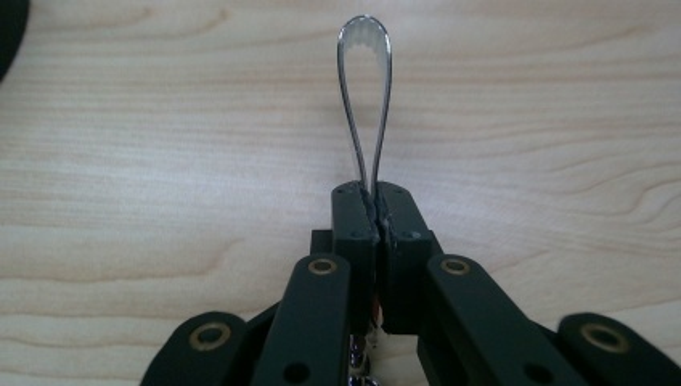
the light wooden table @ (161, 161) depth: 13.3 cm
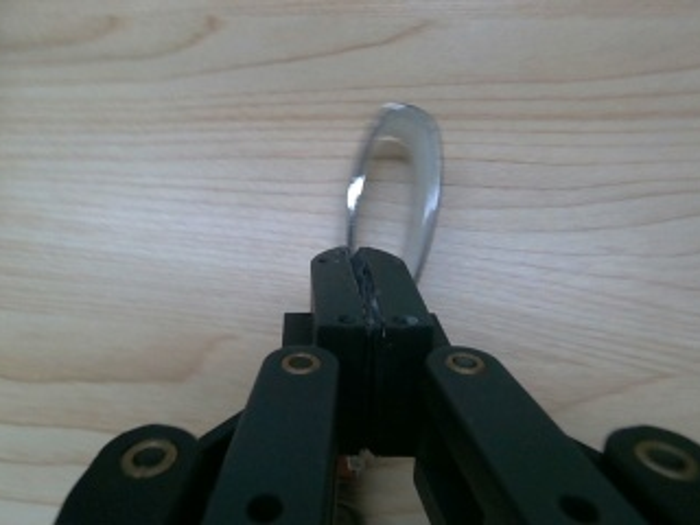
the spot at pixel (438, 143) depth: 13.4 cm
